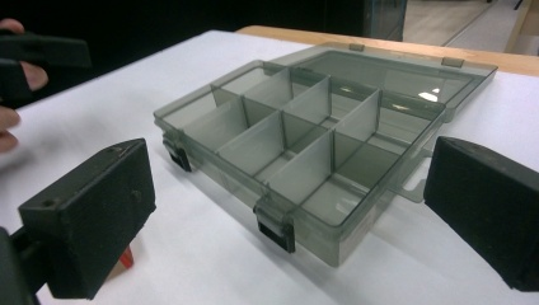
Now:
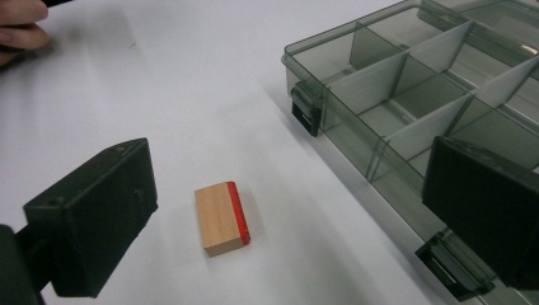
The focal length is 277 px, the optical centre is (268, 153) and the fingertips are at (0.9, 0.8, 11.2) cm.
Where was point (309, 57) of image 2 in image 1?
[178, 118]
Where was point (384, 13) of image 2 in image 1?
[233, 75]
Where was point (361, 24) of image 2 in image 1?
[215, 86]
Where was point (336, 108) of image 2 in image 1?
[194, 147]
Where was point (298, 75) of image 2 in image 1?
[165, 130]
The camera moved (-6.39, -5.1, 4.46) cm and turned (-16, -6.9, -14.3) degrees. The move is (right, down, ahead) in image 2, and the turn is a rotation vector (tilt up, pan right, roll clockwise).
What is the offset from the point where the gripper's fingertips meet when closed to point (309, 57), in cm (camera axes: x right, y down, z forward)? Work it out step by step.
Match in image 1: (178, 118)
Lens distortion: small
Without the rotation = (178, 118) rotated by (16, 6.9, 14.3) degrees = (229, 18)
Parallax in x = 229 - 309 = -80 px
Pixels from centre = 229 - 268 = -39 px
Depth = (focal length * move right - pixels from centre * move ahead) / parallax = (277 * (-6.39) - (-39) * 4.46) / (-80) = (-1770.03 - (-173.94)) / (-80) = -1596.09 / (-80) = 20.0 cm
Right of the camera = (x - centre x) * depth / focal length = (309 - 268) * 20.0 / 277 = 3.0 cm
Down from the camera = (y - centre y) * depth / focal length = (57 - 153) * 20.0 / 277 = -6.9 cm
From the fingertips = (right, down, depth) - fingertips = (3.0, -6.9, 20.0) - (0.9, 0.8, 11.2) = (2.1, -7.7, 8.8) cm
Would closing now pinch that exact spot? no
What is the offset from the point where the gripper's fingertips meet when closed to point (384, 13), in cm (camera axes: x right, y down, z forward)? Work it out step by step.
Match in image 1: (233, 75)
Lens distortion: small
Without the rotation = (233, 75) rotated by (16, 6.9, 14.3) degrees = (297, -20)
Parallax in x = 297 - 384 = -87 px
Pixels from centre = 297 - 268 = 29 px
Depth = (focal length * move right - pixels from centre * move ahead) / parallax = (277 * (-6.39) - 29 * 4.46) / (-87) = (-1770.03 - 129.34) / (-87) = -1899.37 / (-87) = 21.8 cm
Right of the camera = (x - centre x) * depth / focal length = (384 - 268) * 21.8 / 277 = 9.1 cm
Down from the camera = (y - centre y) * depth / focal length = (13 - 153) * 21.8 / 277 = -11.0 cm
From the fingertips = (right, down, depth) - fingertips = (9.1, -11.0, 21.8) - (0.9, 0.8, 11.2) = (8.2, -11.8, 10.6) cm
Would closing now pinch that exact spot? no
